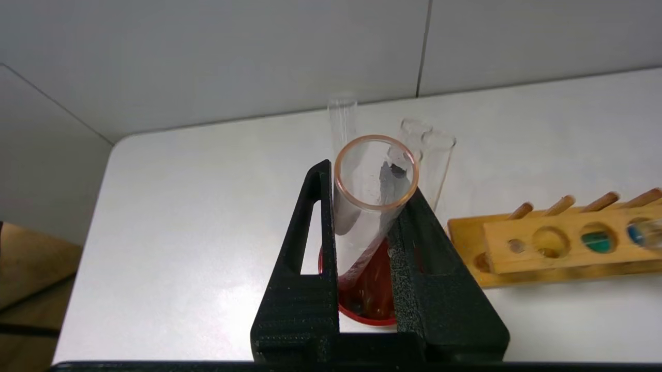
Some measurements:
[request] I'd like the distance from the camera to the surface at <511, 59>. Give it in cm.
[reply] It's about 35.9 cm away.
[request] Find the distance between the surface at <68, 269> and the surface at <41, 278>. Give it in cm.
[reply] ~10.4 cm
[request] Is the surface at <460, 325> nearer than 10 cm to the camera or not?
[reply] yes
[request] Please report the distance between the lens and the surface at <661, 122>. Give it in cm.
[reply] Approximately 34.8 cm.
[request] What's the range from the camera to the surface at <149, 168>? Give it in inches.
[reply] About 16.6 in from the camera.
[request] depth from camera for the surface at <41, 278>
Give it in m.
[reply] Looks like 1.329 m.
